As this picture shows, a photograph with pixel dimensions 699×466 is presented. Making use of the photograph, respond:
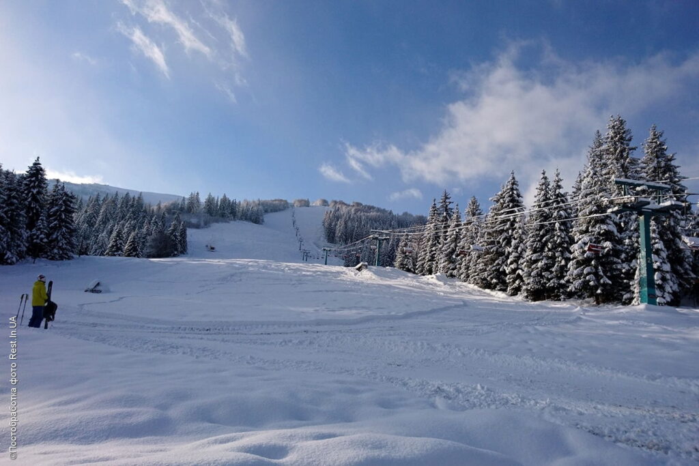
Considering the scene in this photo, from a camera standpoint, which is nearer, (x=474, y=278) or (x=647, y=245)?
(x=647, y=245)

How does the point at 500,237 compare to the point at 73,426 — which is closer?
the point at 73,426

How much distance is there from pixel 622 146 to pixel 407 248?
24.4 metres

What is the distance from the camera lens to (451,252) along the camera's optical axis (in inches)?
1859

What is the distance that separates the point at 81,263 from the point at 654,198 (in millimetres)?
49536

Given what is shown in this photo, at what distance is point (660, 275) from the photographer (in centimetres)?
2222

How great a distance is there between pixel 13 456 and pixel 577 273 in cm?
3063

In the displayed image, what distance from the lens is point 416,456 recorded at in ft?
8.31

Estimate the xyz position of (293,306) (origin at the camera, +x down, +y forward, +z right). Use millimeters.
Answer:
(4212, 18031, -3178)

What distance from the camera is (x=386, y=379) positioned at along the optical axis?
6.14 metres

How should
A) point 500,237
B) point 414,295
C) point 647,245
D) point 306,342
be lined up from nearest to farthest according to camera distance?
point 306,342
point 647,245
point 414,295
point 500,237

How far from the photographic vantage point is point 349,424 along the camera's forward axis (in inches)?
144

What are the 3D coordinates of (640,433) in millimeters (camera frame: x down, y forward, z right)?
(2767, 4352, 4014)

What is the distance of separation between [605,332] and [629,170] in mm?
24189

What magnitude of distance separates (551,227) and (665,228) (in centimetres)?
745

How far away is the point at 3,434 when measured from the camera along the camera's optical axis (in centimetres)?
281

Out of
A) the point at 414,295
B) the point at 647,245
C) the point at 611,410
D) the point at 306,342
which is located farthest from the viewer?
the point at 414,295

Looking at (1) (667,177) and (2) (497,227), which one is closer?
(1) (667,177)

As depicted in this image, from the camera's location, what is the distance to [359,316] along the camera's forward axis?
14.9 m

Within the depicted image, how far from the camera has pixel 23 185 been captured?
113ft

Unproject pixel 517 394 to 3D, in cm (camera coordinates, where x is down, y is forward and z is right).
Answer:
(293, 572, 304)

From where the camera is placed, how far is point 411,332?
39.1 ft

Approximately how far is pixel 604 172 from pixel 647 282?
15.6 metres
